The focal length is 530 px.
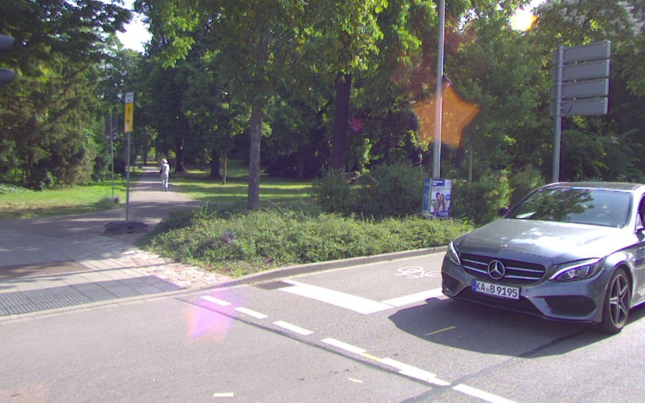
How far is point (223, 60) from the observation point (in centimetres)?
1241

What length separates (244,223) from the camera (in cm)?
1002

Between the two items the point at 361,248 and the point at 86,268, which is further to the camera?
the point at 361,248

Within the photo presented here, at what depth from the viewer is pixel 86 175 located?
25.2m

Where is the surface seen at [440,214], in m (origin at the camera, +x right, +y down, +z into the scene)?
(2.66, 0.28, 12.36)

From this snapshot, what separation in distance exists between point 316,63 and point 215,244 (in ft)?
15.7

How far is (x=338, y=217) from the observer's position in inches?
436

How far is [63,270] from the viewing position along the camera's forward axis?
24.8ft

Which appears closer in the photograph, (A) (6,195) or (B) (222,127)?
(A) (6,195)

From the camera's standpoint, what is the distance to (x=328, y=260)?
8.55 metres

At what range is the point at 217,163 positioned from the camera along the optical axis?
4686 centimetres

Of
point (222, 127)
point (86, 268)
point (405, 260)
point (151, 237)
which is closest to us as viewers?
point (86, 268)

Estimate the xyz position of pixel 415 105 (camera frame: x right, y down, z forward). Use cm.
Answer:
(566, -564, 3273)

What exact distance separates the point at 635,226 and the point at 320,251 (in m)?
4.44

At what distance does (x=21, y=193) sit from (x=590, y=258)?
64.5ft

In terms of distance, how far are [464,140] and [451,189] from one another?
1.99m

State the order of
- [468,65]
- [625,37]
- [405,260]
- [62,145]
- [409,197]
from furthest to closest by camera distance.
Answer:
[62,145] > [625,37] > [468,65] > [409,197] > [405,260]

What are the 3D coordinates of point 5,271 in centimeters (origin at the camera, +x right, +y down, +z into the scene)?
(-450, 96, 736)

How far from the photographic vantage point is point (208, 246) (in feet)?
29.2

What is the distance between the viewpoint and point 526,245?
5617 mm

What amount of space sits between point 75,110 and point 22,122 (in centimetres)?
229

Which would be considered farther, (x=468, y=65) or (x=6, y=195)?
(x=6, y=195)

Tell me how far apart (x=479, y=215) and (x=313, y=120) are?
3834cm
